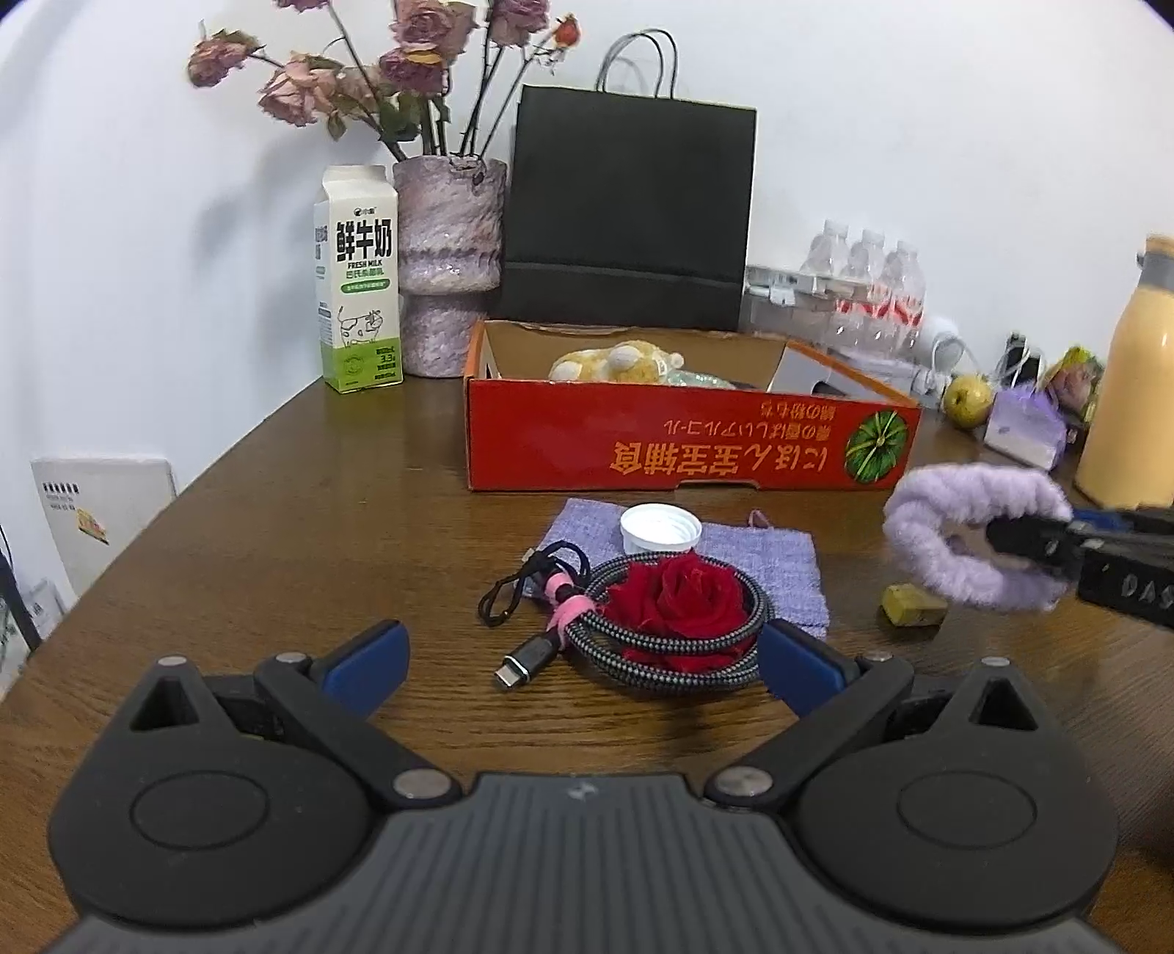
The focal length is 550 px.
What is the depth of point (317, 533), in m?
0.28
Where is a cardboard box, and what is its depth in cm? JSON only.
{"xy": [536, 432], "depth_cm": 32.1}
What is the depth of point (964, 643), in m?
0.22
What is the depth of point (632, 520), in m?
0.28
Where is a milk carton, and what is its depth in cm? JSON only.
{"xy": [356, 273], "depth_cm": 47.4}
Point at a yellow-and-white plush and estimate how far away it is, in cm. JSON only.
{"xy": [633, 362], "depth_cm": 40.0}
